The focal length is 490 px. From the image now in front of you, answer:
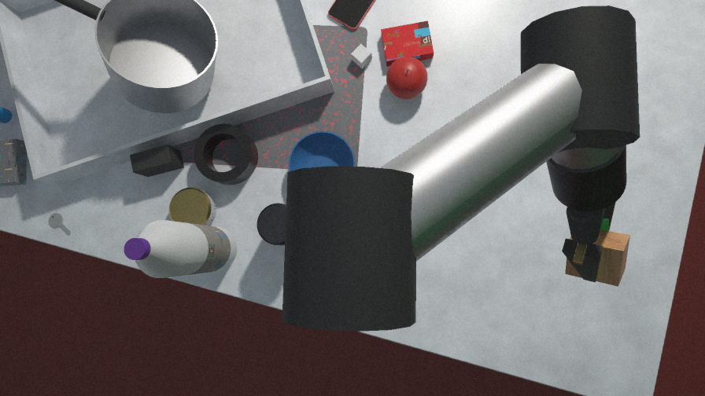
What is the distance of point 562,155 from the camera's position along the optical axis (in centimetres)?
41.4

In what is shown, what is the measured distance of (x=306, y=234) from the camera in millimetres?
275

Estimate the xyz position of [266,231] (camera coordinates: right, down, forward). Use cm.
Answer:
(-15.1, 5.9, 85.6)

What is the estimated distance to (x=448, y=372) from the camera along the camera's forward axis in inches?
60.02

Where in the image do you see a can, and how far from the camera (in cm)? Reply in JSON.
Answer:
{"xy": [193, 207], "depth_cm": 94.8}

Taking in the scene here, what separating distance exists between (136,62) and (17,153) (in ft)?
1.057

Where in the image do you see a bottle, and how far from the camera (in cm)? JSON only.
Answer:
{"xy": [181, 249], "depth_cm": 72.6}

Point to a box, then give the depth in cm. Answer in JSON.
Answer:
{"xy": [156, 161], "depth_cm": 93.6}

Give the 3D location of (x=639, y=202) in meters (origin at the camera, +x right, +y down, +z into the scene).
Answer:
(0.539, 0.008, 0.919)

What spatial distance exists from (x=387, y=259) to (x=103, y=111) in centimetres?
94.4

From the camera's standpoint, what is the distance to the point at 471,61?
972 mm

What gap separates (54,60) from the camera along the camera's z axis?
103.8cm

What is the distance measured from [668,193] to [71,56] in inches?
48.32

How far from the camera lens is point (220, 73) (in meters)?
1.006

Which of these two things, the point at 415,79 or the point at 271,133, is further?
the point at 271,133

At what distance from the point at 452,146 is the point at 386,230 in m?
0.077

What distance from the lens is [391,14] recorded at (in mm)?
995

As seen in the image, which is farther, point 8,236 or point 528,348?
point 8,236

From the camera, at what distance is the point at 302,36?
3.284ft

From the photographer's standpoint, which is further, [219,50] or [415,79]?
[219,50]
